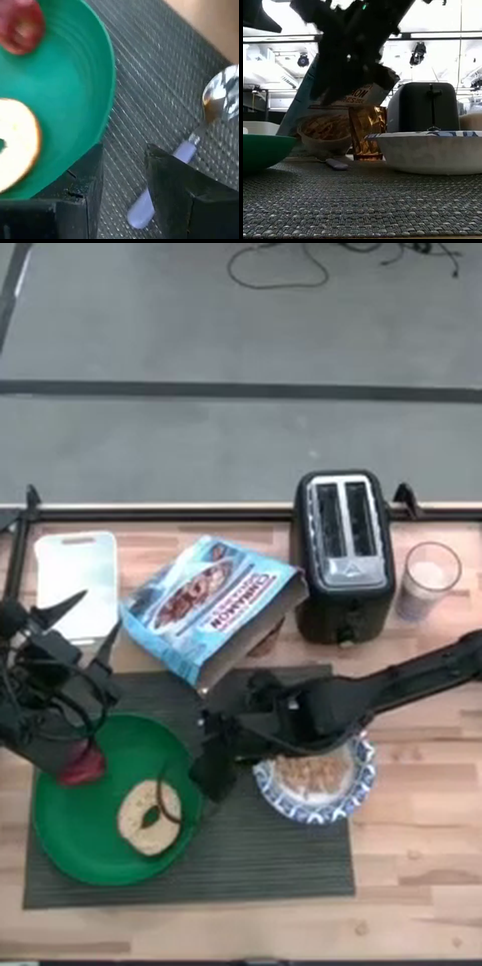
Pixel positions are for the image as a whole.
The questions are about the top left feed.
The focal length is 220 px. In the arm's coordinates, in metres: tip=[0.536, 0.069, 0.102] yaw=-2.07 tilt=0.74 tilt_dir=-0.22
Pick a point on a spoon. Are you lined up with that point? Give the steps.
Spoon: at (208, 121)
Going straight down, the gripper lands at: (146, 172)
Error right in the image ≈ 0.058 m
Error up in the image ≈ 0.045 m
Image right, in the arm's axes = (cos(yaw), sin(yaw)) = (cos(-2.07), sin(-2.07)) = (-0.479, -0.878)
Image up, in the arm's axes = (-sin(yaw), cos(yaw)) = (0.878, -0.479)
Move = error right · image right + error up · image up = 0.058 · (-0.479, -0.878) + 0.045 · (0.878, -0.479) = (0.012, -0.072) m
New position = tip + move = (0.536, 0.069) + (0.012, -0.072) = (0.548, -0.003) m
Length of the move = √(0.012² + (-0.072)²) = 0.073 m
Lined up (within 0.02 m)? 0.073 ≥ 0.02, so no
